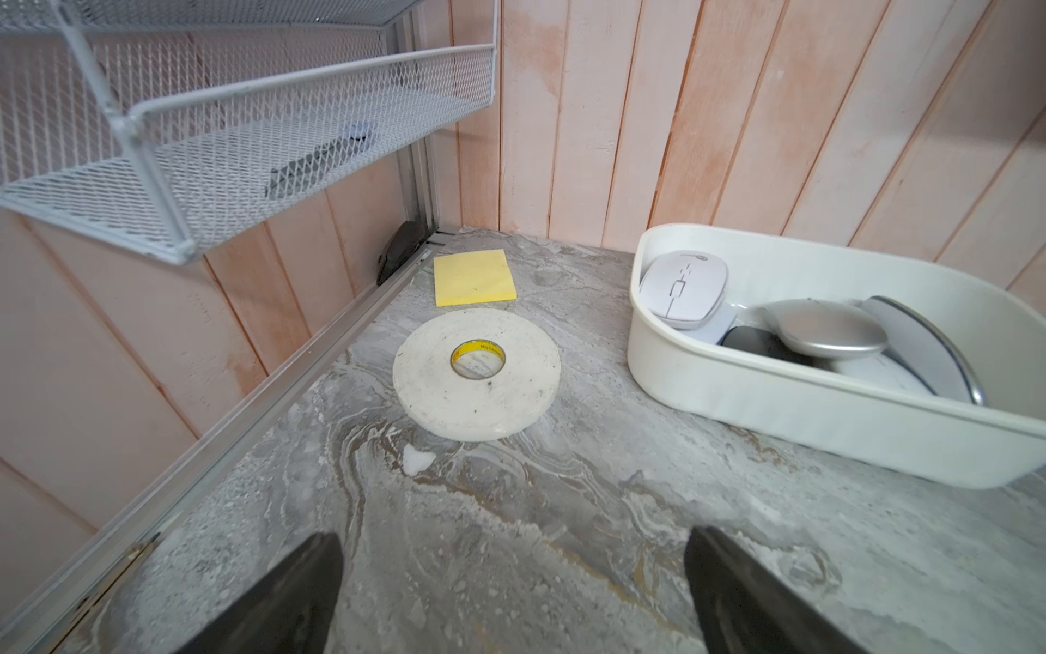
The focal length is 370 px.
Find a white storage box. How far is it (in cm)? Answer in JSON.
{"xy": [902, 434], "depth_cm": 19.8}
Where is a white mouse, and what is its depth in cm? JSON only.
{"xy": [684, 280], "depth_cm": 28.1}
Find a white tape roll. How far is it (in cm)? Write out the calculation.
Location: (470, 405)
Opposite edges: (393, 375), (559, 375)
Apparent size = 559 - 393 = 166 px
Physical size ≈ 11.9 cm
Distance from the camera = focal length * physical size / apparent size = 370 * 11.9 / 166 = 26.5 cm
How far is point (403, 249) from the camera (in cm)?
43.7
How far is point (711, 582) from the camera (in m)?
0.085
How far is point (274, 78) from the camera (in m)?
0.138
